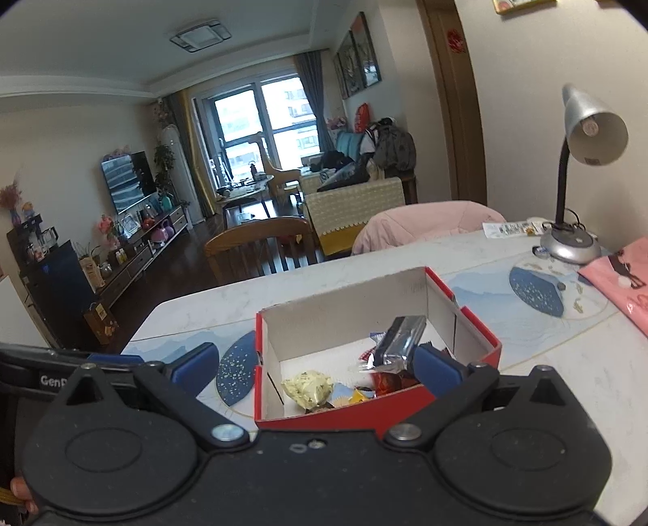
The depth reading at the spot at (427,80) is 5.8 feet.
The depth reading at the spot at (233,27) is 8.6 feet.
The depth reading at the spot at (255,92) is 13.8 feet.
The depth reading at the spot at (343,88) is 12.0 feet.
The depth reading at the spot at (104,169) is 9.2 feet.
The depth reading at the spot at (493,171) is 3.6 feet.
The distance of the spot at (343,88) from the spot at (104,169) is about 11.0 feet.
